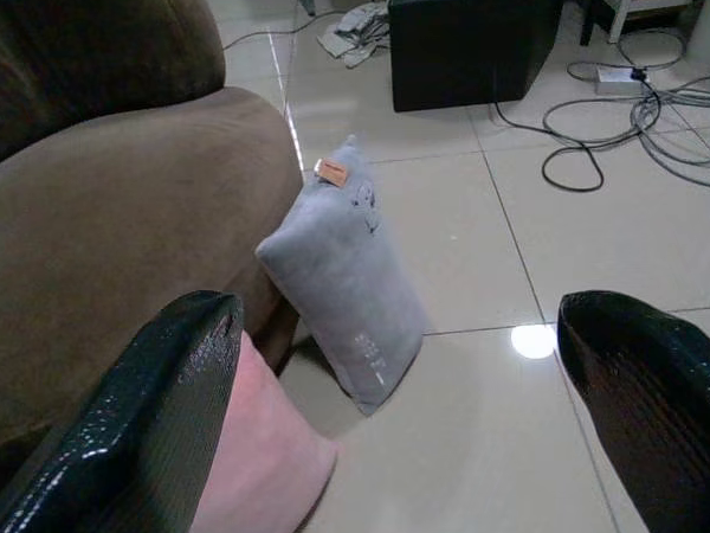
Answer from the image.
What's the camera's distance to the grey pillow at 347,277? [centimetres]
Roughly 68.3 cm from the viewpoint.
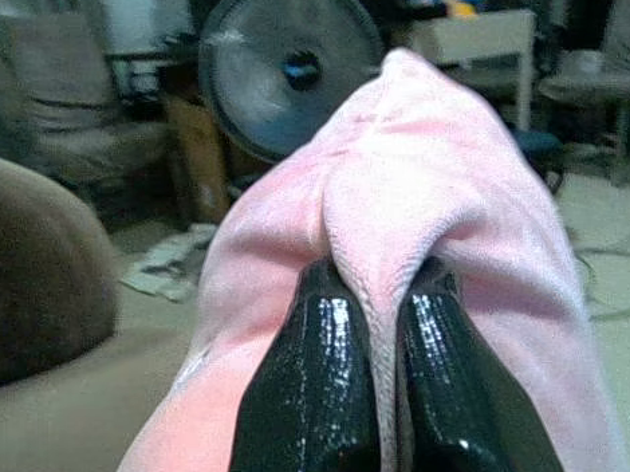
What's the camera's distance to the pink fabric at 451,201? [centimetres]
Roughly 10.2 cm from the viewpoint.
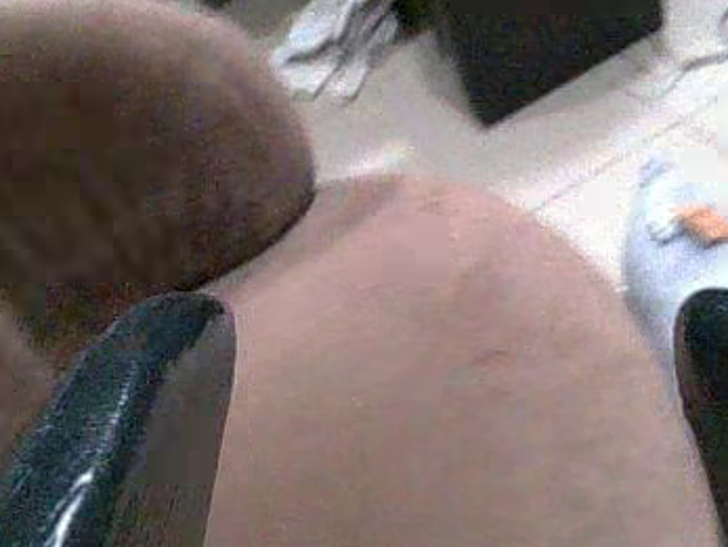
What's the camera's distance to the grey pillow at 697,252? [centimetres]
Roughly 62.5 cm from the viewpoint.
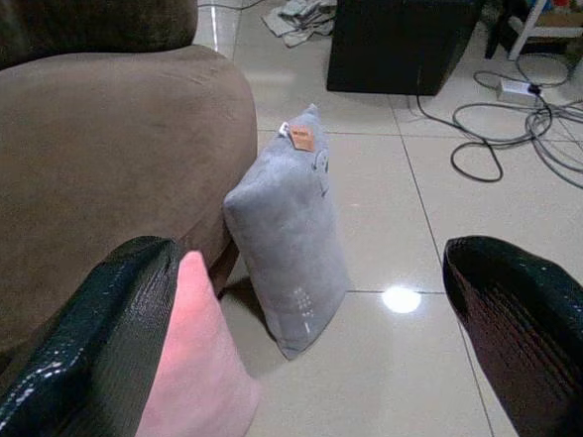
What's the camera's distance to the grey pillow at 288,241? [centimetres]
Roughly 60.9 cm from the viewpoint.
